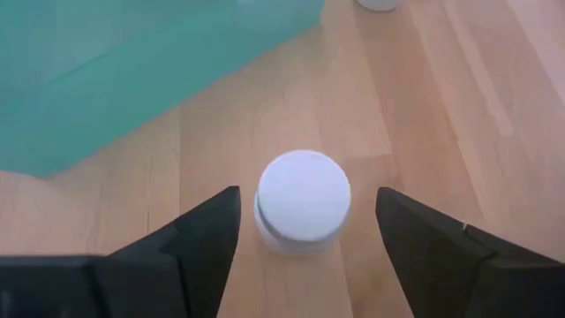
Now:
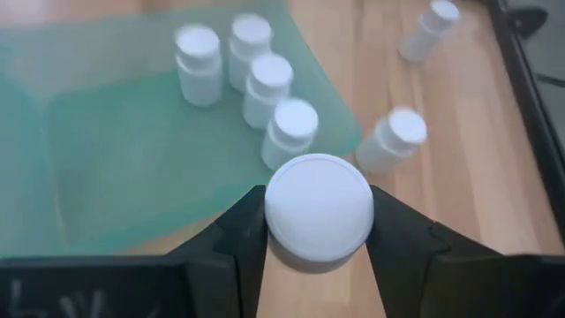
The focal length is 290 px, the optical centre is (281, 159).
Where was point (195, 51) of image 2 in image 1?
out of view
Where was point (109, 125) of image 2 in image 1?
[42, 25]
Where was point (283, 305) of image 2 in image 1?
hidden
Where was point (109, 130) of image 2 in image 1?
[42, 30]
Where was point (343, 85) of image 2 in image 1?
out of view
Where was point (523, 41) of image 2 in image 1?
out of view
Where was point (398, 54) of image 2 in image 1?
out of view
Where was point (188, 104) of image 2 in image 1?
out of view
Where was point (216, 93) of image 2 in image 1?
out of view
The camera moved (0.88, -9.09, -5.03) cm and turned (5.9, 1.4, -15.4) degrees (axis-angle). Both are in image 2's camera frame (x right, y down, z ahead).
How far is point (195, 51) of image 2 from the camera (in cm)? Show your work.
Same point in image 1: out of view, so can't triangulate
Estimated depth ~ 24.0 cm
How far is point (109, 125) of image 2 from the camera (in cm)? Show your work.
Same point in image 1: (42, 25)
Lens distortion: small
Without the rotation = (42, 25) rotated by (-5.9, -1.4, 15.4) degrees = (82, 1)
Disparity in y = 1 - 125 = -124 px
Pixels from centre = 1 - 159 = -158 px
Depth = (focal length * move down - pixels from centre * move ahead) / disparity = (290 * (-9.09) - (-158) * (-5.03)) / (-124) = (-2636.1 - 794.74) / (-124) = -3430.84 / (-124) = 27.7 cm
